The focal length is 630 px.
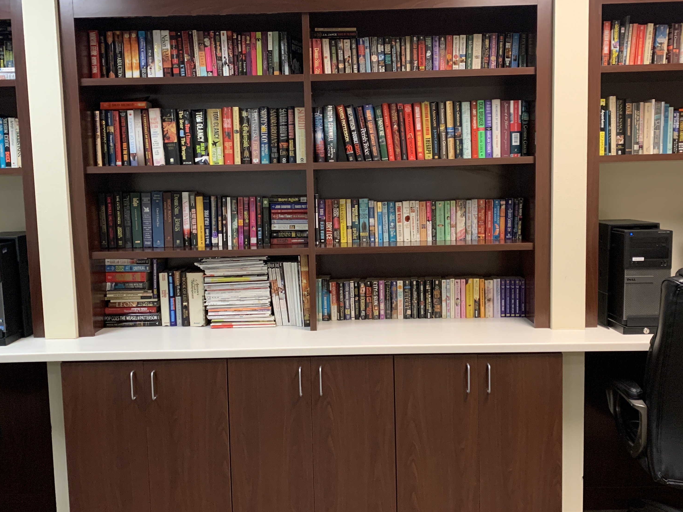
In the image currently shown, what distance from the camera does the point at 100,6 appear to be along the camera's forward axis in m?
2.35

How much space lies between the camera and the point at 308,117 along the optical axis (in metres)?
2.42

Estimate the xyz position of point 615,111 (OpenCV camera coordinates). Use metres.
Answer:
(1.09, -0.57, 2.52)

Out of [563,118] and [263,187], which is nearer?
[563,118]

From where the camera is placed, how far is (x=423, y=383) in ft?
7.51

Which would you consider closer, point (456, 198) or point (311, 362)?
point (311, 362)

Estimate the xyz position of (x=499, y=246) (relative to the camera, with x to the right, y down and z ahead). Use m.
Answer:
(0.62, -0.04, 2.49)

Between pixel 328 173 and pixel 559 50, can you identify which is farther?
pixel 328 173

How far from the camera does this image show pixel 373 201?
2699 mm

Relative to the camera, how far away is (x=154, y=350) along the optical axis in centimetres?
226

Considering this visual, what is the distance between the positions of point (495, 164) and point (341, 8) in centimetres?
86

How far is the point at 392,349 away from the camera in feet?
7.38

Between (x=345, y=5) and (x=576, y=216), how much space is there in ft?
3.89

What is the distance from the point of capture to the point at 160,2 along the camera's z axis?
2.35 m

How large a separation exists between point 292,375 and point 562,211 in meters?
1.20

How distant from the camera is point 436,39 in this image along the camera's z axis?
2507 millimetres

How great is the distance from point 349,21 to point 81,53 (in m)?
1.07

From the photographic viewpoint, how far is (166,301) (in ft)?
8.78

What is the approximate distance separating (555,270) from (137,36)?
6.16 feet

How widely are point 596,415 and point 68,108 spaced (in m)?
2.50

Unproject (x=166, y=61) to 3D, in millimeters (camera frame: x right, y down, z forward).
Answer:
(-694, -772, 2482)
